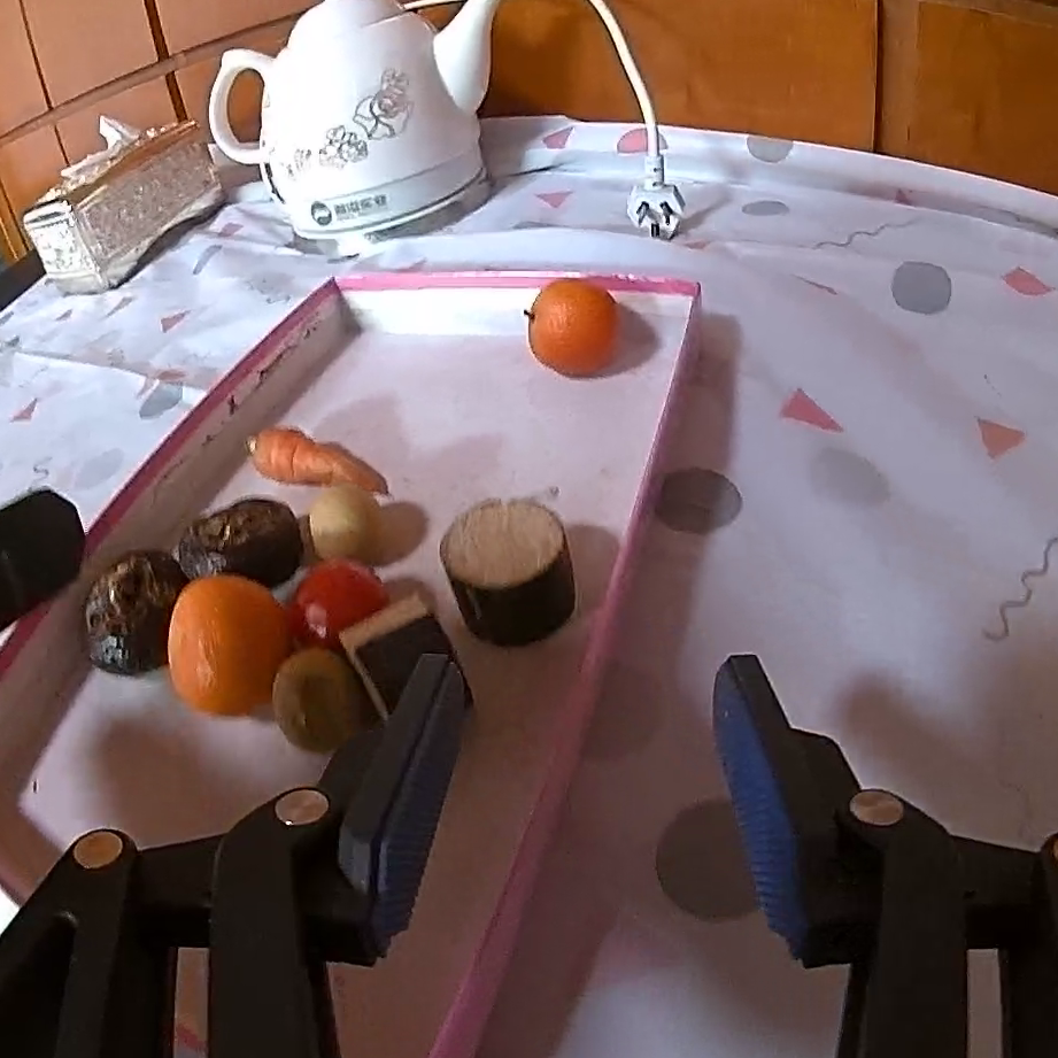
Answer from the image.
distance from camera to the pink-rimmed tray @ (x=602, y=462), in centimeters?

Somewhere near 24.7 cm.

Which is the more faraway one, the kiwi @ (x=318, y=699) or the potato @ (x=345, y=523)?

The potato, by depth.

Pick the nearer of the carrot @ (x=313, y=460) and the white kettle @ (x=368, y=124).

The carrot is in front.

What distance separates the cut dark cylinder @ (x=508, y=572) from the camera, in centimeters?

Close to 18.0 cm.

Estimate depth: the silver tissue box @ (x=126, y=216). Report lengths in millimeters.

Maybe 486 mm.

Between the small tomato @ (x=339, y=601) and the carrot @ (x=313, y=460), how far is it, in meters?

They're about 0.081 m apart.

